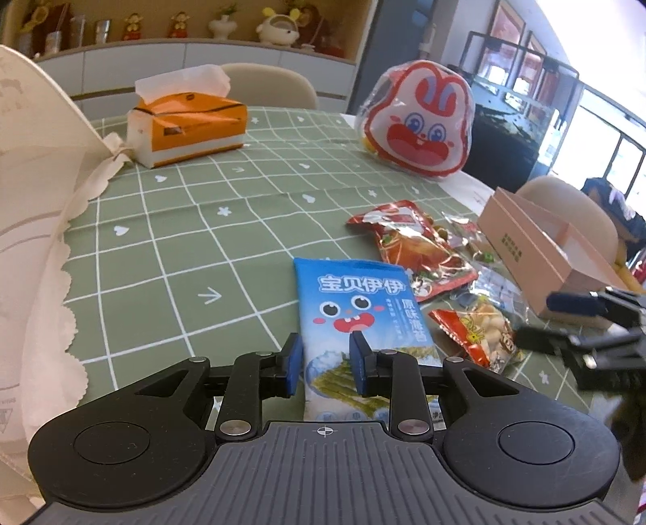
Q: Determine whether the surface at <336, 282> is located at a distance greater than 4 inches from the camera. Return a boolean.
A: true
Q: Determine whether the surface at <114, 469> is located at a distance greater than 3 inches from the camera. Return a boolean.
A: false
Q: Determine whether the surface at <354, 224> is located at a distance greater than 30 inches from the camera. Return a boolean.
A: false
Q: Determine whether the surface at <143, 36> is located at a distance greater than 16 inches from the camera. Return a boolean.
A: true
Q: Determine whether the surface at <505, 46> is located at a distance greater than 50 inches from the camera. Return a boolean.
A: true
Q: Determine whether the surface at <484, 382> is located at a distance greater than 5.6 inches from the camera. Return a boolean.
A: false
